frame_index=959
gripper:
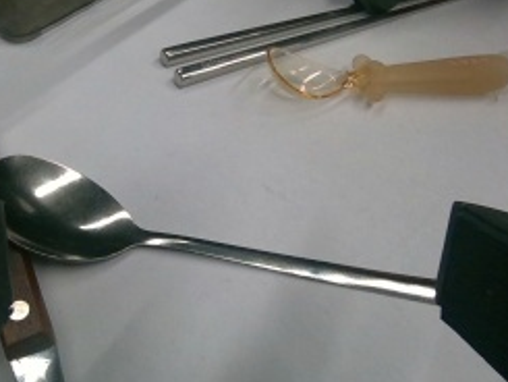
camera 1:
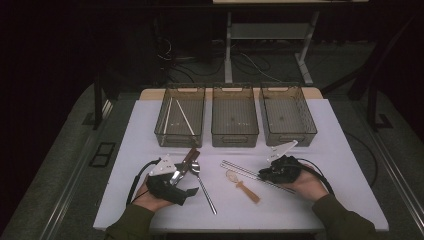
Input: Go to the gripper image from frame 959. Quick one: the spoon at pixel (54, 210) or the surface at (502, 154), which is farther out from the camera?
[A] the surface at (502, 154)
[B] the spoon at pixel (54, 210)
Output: A
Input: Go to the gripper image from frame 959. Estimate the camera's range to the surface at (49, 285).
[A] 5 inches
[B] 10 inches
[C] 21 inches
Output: A
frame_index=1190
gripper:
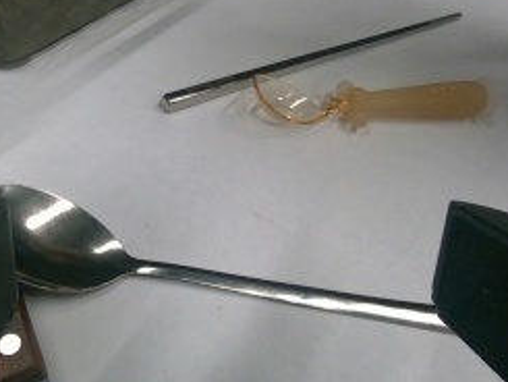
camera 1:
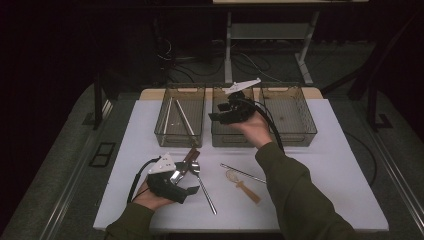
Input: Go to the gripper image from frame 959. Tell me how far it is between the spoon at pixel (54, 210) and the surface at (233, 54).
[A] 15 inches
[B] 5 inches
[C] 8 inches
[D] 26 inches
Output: B
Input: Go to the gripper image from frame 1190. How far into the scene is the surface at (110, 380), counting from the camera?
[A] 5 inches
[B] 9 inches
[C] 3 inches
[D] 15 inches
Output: A
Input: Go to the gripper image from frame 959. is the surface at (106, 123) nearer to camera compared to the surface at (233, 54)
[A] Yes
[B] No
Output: A
